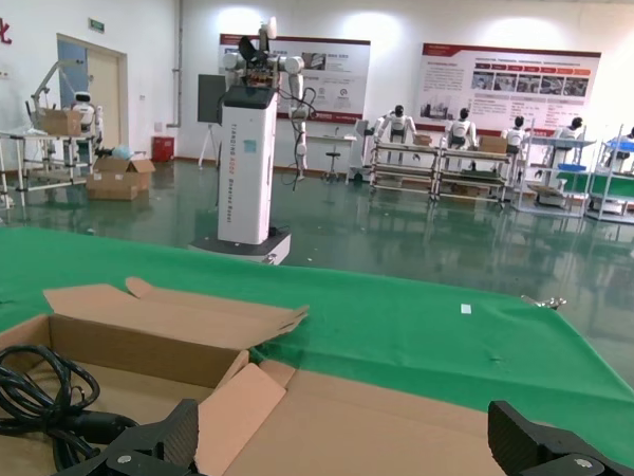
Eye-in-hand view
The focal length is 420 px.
Of the surface at x=185, y=99 and the surface at x=111, y=222, which one is farther from the camera?
=> surface at x=185, y=99
Of the surface at x=630, y=179 and the surface at x=209, y=99, which one is farther from the camera?
=> surface at x=209, y=99
Of the surface at x=160, y=32 and the surface at x=279, y=190, which one is farther from the camera?
=> surface at x=160, y=32
Not the pixel distance, the real one: how far is the surface at x=185, y=99 from the surface at x=630, y=179, in m? Digits only.
=> 6.67
